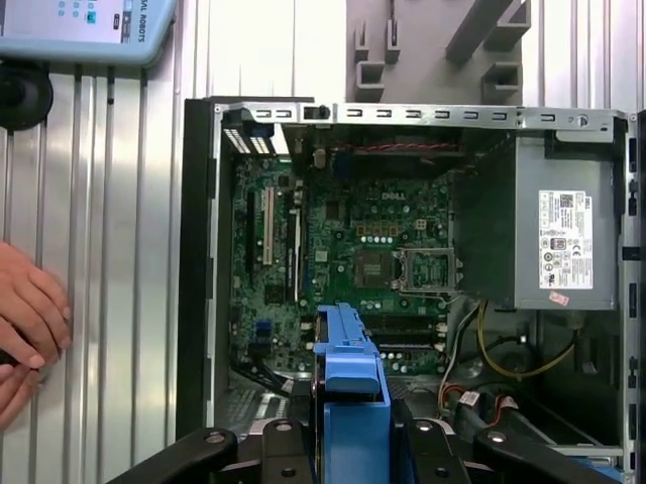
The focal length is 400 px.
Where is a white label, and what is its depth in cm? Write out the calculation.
Position in the image: (563, 211)
Edge pixels: (566, 191), (566, 288)
Size in pixels = 288 - 191 = 97 px
Real size ~ 7.7 cm
Depth = focal length * real size / size in pixels = 400 * 7.7 / 97 = 31.8 cm
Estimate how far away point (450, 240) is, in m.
0.451
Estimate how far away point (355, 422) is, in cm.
12.8
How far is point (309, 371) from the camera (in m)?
0.449
